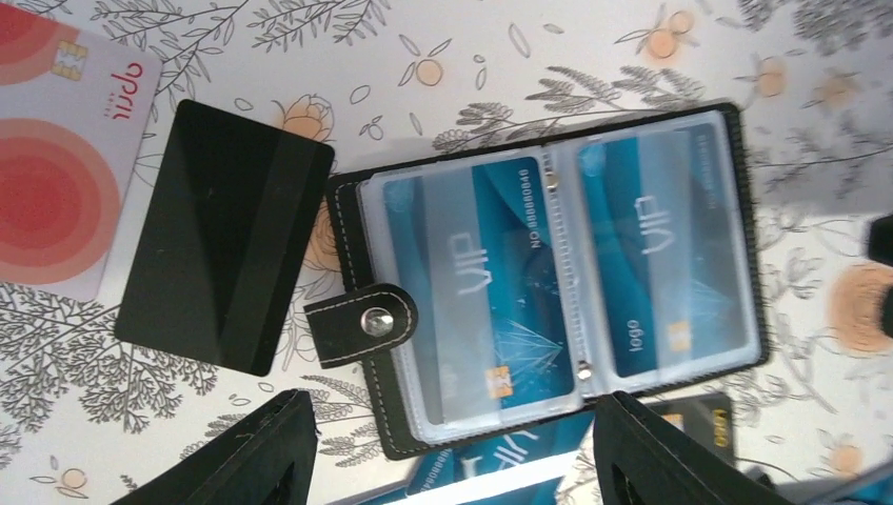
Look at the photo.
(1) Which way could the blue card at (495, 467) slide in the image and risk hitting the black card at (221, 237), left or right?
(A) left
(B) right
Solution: A
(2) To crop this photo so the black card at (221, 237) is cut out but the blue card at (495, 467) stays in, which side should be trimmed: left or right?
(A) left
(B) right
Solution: A
